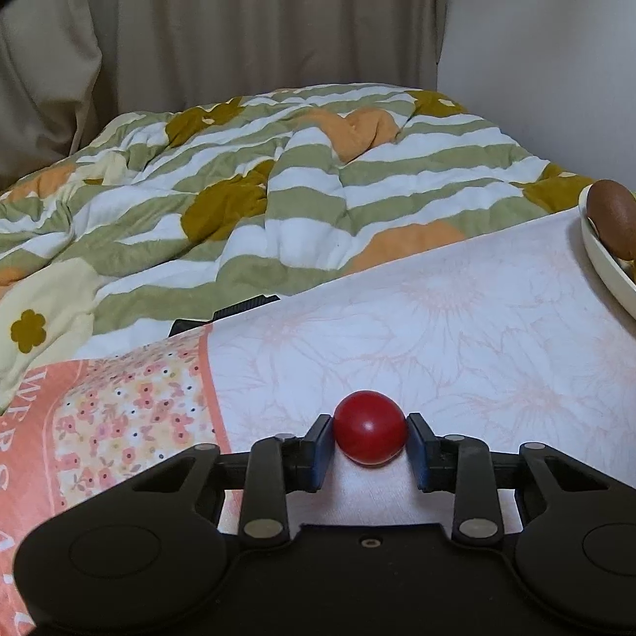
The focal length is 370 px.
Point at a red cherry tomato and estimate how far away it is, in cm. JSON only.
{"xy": [371, 429], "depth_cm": 14.7}
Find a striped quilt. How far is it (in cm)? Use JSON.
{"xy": [191, 213], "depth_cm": 51.2}
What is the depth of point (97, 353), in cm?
37.9
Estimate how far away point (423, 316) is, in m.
0.211
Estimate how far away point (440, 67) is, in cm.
102.5
